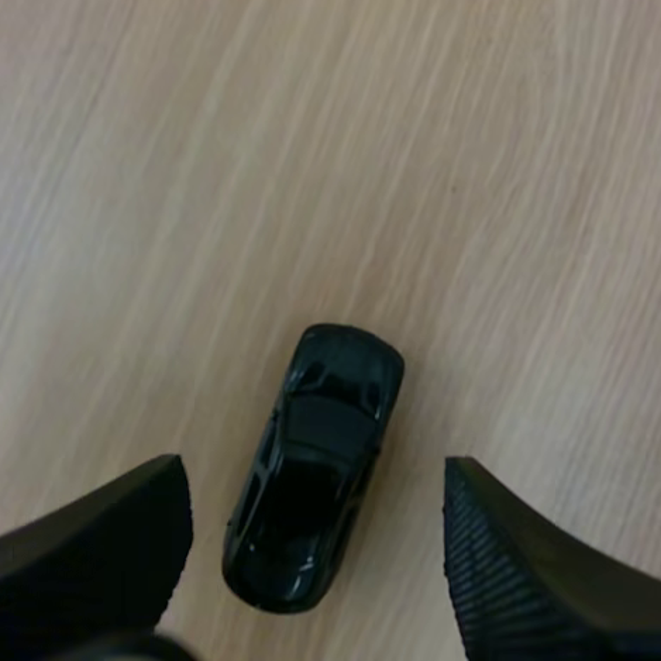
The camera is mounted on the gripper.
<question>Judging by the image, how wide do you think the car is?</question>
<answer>about 27 millimetres</answer>
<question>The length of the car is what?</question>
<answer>about 68 millimetres</answer>
